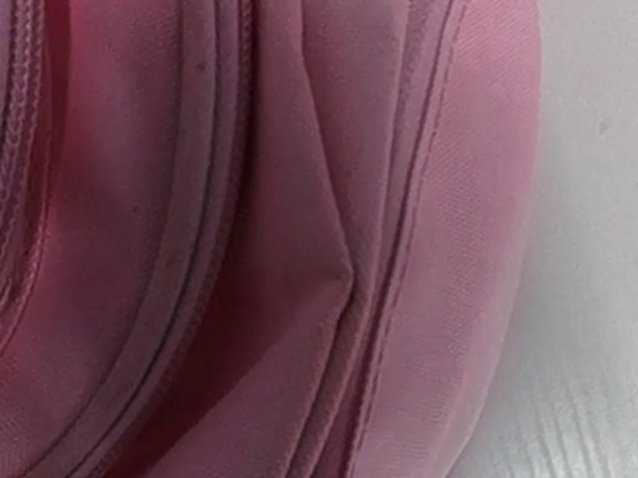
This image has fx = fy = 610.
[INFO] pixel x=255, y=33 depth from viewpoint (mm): 115
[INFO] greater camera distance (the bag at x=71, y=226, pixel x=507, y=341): pixel x=507, y=341
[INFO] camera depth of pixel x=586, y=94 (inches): 6
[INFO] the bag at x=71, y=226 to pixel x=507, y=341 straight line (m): 0.11
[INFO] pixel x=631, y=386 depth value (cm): 14
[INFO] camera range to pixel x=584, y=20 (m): 0.15
